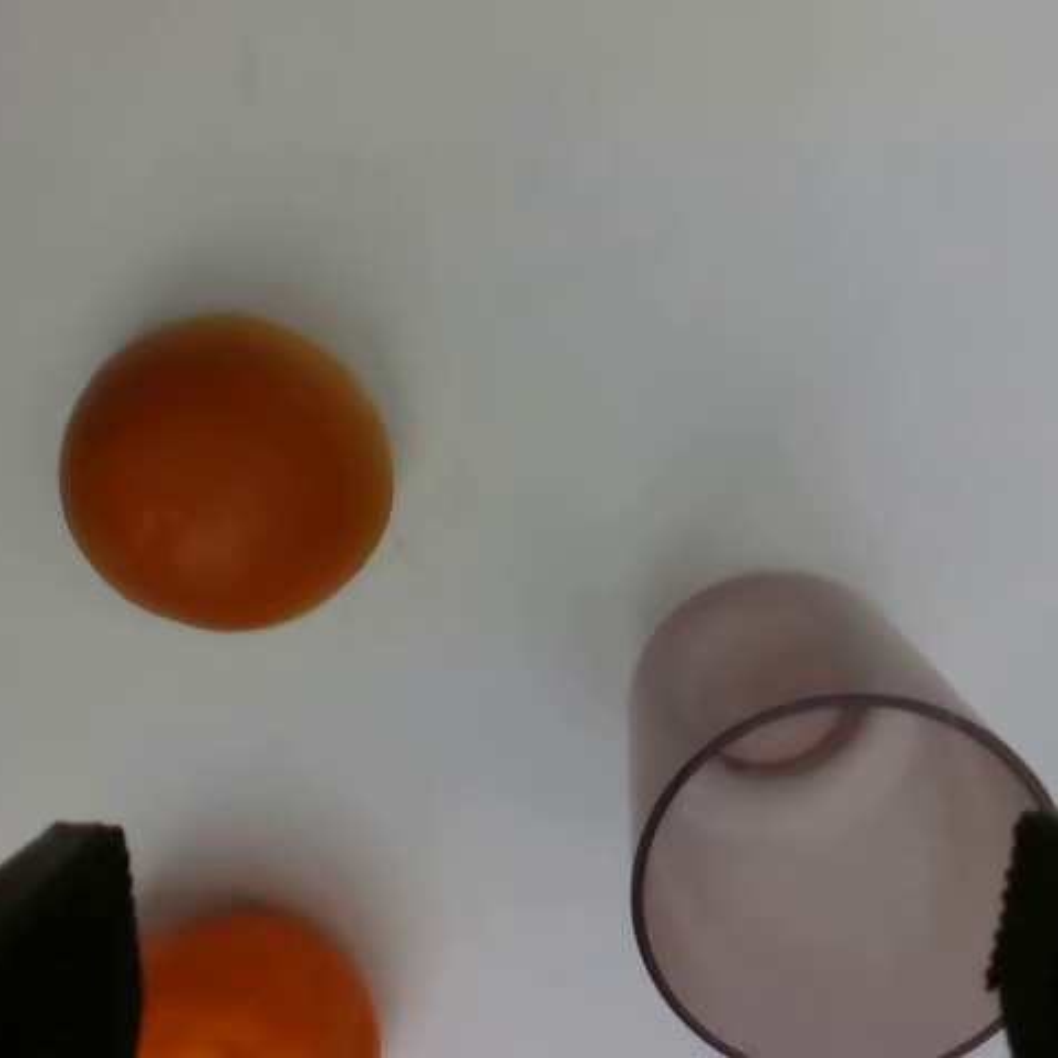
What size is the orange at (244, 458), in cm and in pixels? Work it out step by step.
Real size ≈ 6.6 cm
Opposite edges: (98, 569), (354, 377)
Apparent size = √((354 − 98)² + (569 − 377)²) = 320 px
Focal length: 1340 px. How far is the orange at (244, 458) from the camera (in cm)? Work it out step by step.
Distance from the camera = focal length × real size ÷ apparent size = 1340 × 6.6 ÷ 320 = 27.6 cm
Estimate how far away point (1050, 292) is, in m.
0.286
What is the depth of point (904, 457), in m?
0.296
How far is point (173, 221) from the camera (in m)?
0.291
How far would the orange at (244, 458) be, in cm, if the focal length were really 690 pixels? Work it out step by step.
Distance from the camera = focal length × real size ÷ apparent size = 690 × 6.6 ÷ 320 = 14.2 cm
